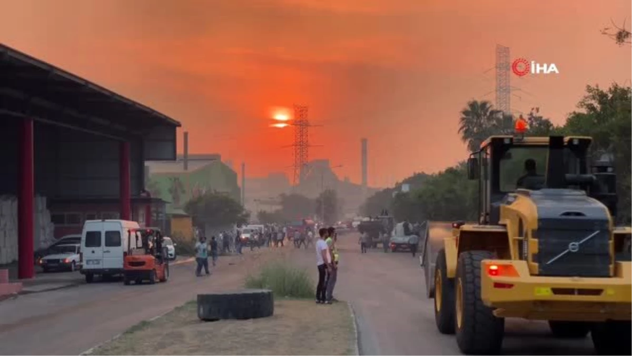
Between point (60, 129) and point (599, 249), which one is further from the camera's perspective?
point (60, 129)

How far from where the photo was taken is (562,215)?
1202 cm

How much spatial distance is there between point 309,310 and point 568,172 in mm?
7588

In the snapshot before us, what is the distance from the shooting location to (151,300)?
26.4 meters

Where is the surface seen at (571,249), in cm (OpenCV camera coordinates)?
(338, 95, 1188)

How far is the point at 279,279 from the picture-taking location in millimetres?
23750

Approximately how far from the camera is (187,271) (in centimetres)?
4562

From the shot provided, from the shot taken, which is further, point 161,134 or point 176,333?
point 161,134

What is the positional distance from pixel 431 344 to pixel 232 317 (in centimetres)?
442

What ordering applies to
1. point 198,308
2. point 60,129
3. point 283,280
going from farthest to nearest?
point 60,129
point 283,280
point 198,308

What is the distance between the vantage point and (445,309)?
15531 mm

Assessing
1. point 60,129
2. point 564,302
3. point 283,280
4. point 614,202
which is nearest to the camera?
point 564,302

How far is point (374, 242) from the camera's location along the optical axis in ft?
257

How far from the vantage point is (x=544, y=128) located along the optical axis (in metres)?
42.3

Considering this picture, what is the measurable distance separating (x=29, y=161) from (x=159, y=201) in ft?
87.1

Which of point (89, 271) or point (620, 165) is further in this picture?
point (89, 271)

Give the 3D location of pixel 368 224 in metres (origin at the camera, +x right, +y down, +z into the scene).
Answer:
(4.53, 4.05, 77.69)

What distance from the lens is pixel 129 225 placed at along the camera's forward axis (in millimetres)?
38656

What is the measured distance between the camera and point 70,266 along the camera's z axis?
1779 inches

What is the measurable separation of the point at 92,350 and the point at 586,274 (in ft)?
24.0

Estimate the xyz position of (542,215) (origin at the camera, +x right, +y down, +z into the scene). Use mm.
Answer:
(3034, 507, 12031)

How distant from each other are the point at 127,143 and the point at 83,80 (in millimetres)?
16514

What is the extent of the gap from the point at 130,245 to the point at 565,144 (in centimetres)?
2667
